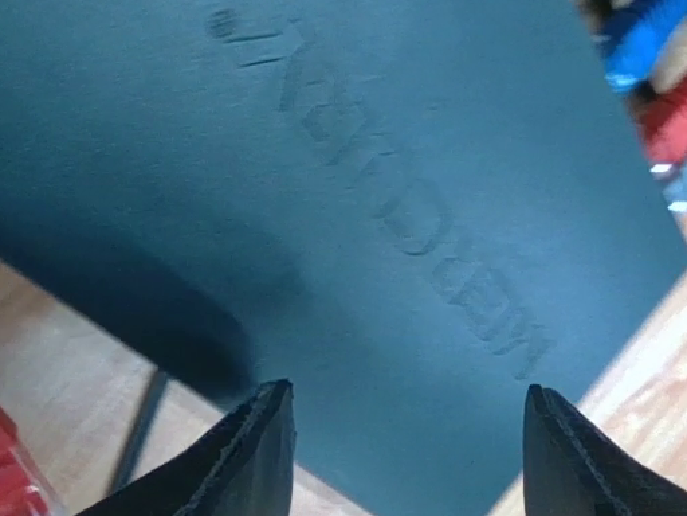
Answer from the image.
- the spot at pixel (x=499, y=223) camera depth: 172 millimeters
- the spot at pixel (x=50, y=497) or the spot at pixel (x=248, y=131) farther away: the spot at pixel (x=50, y=497)
- the spot at pixel (x=188, y=62) z-depth: 128 millimeters
- more distant of the spot at pixel (x=209, y=313) / the spot at pixel (x=536, y=276): the spot at pixel (x=536, y=276)
- distance camera to the spot at pixel (x=332, y=36): 138 millimeters
- 3D dist the spot at pixel (x=248, y=131) to the spot at pixel (x=332, y=36): 20 millimeters
